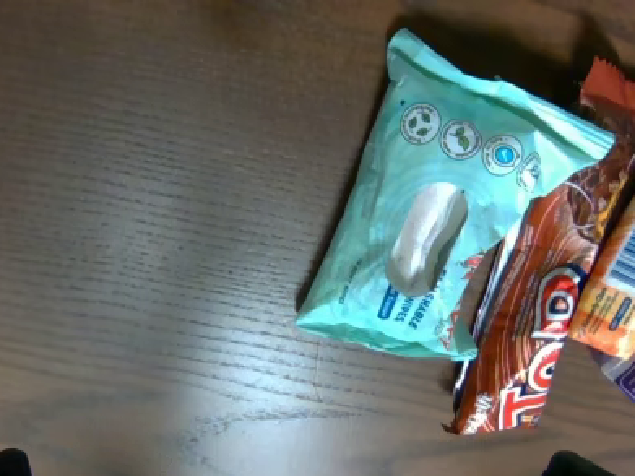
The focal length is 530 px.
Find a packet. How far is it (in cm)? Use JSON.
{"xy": [473, 147], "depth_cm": 17.8}
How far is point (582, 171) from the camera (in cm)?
19.7
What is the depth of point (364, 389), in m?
0.273
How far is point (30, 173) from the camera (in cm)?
21.5
